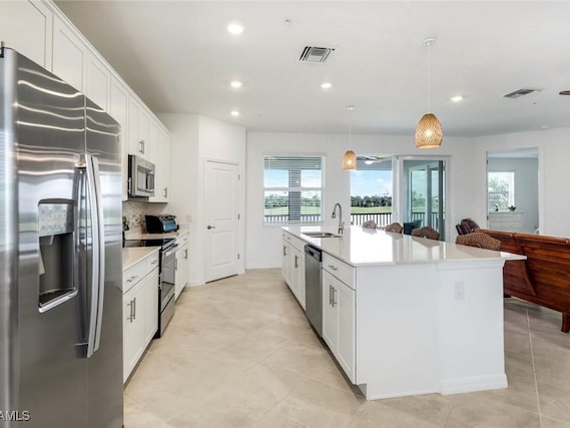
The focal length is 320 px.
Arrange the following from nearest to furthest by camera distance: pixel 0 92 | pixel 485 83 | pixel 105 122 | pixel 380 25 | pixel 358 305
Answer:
pixel 0 92 → pixel 105 122 → pixel 358 305 → pixel 380 25 → pixel 485 83

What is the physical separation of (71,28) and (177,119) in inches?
129

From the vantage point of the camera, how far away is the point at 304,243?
363 centimetres

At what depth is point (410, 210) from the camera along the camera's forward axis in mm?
7330

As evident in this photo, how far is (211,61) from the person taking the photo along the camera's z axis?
10.7 feet

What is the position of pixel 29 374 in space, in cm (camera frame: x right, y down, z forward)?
(-77, 49, 96)

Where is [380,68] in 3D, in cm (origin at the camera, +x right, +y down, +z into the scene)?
(103, -157, 347)

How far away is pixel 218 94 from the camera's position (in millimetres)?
4271

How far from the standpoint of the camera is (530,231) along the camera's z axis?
373 inches

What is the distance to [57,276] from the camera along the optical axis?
115 cm

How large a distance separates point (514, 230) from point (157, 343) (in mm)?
9913

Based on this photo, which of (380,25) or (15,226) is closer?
(15,226)

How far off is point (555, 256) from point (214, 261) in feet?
14.7

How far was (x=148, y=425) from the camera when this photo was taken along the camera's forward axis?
1.85 meters

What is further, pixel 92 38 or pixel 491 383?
pixel 92 38

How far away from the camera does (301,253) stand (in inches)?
149

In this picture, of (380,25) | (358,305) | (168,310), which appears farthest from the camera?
(168,310)

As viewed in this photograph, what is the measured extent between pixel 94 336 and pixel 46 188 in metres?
0.63

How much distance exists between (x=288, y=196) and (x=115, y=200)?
206 inches

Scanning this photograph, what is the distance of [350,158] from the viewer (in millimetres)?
4910

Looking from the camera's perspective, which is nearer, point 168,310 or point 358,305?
point 358,305

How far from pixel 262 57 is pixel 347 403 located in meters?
3.03

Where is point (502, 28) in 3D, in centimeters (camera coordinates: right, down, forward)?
(179, -152, 266)
